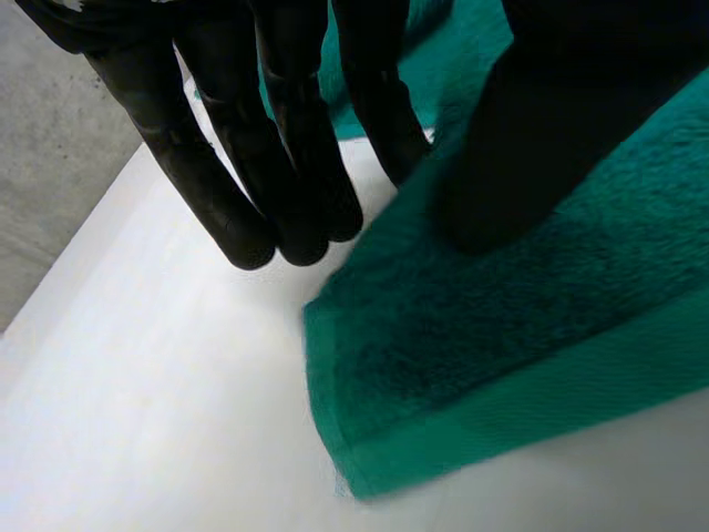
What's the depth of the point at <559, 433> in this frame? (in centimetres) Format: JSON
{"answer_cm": 9.4}
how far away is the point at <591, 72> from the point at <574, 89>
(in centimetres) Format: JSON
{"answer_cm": 0.3}
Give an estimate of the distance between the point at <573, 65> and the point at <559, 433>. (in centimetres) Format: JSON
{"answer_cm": 7.4}
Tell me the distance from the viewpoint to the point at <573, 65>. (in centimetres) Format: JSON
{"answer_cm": 6.0}
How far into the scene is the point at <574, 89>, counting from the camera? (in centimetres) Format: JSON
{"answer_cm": 6.2}
